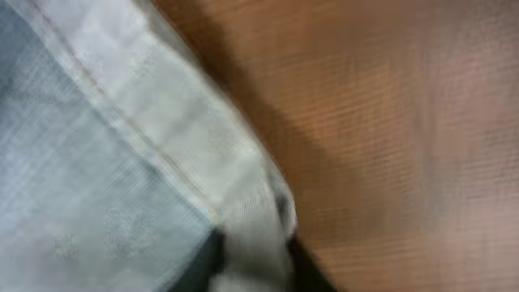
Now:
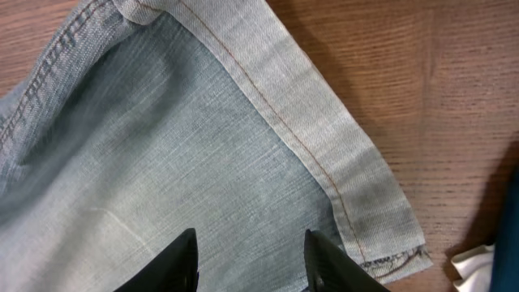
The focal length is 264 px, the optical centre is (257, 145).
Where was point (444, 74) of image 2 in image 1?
[448, 122]
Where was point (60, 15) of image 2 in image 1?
out of view
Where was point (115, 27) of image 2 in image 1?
out of view
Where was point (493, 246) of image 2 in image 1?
out of view
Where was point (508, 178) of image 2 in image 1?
out of view
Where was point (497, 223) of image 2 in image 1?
out of view
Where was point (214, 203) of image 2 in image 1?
out of view
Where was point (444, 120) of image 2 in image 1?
[461, 186]
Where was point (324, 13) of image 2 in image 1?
[254, 64]
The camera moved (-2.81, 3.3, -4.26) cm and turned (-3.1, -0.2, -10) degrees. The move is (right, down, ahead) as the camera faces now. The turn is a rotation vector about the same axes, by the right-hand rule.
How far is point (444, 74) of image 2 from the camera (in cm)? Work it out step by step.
In image 1: (448, 122)
Lens distortion: small
With the camera's turn undone = (448, 122) rotated by (3.1, 0.2, 10) degrees = (452, 141)
Shift in y = 141 − 74 = 67 px
Pixels from centre = 141 − 145 = -4 px
Depth = (focal length × move down − pixels from centre × move ahead) / shift = (264 × 3.3 − (-4) × (-4.26)) / 67 = (871.2 − 17.04) / 67 = 854.16 / 67 = 12.7 cm
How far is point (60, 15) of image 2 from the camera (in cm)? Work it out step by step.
In image 1: out of view, so can't triangulate
Depth by eye ≈ 15.0 cm
